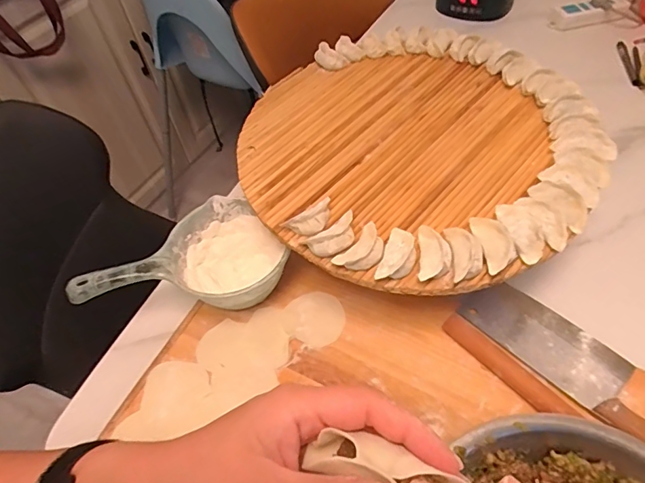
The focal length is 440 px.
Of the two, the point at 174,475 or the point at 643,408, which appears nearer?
the point at 174,475

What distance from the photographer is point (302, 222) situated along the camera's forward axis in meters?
0.499

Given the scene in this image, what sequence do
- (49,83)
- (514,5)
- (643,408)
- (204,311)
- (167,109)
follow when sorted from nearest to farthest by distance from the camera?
(643,408) < (204,311) < (514,5) < (49,83) < (167,109)

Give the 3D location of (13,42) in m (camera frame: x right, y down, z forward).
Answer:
(-0.729, -0.469, 1.046)

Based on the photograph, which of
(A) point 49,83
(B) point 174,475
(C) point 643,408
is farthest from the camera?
(A) point 49,83

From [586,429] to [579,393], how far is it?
0.093 m

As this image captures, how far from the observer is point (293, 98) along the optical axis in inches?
26.39

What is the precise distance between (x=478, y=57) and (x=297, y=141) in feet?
1.018

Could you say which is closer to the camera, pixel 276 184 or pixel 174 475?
pixel 174 475

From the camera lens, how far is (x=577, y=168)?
1.670 ft

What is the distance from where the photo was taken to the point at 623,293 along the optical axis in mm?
597

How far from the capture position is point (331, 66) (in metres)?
0.693

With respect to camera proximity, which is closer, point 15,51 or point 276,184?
point 276,184

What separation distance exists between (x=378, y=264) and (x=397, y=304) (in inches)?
5.34

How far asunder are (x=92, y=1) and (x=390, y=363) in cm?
118.0

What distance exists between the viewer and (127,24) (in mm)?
1319

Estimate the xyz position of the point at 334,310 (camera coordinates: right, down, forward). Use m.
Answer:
(0.016, 0.091, 0.589)

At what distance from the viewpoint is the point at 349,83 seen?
2.205 ft

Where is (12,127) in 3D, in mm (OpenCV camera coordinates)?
(-476, -175, 682)

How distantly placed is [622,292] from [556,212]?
8.87 inches

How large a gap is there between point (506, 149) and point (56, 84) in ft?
3.633

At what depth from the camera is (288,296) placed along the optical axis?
604 mm

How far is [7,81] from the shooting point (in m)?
1.045
